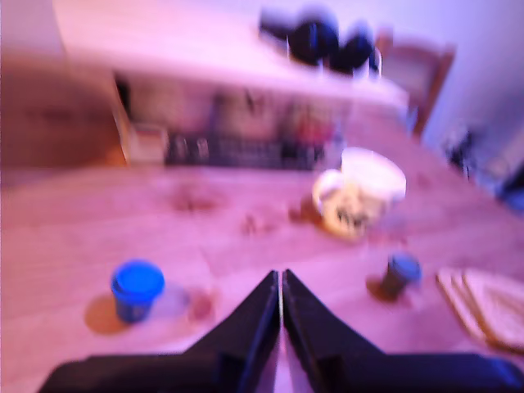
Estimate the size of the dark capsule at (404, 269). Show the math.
Real size ≈ 4.5 cm
Edge pixels: (396, 294), (409, 255)
Size in the image = √((409 − 396)² + (294 − 255)²) = 41 px
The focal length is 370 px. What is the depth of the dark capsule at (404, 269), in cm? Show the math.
Distance = focal length × real size ÷ size in the image = 370 × 4.5 ÷ 41 = 40.6 cm
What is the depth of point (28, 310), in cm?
27.1
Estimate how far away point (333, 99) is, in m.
0.48
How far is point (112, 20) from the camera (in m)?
0.40
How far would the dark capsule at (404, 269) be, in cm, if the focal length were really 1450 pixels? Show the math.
Distance = focal length × real size ÷ size in the image = 1450 × 4.5 ÷ 41 = 159.1 cm
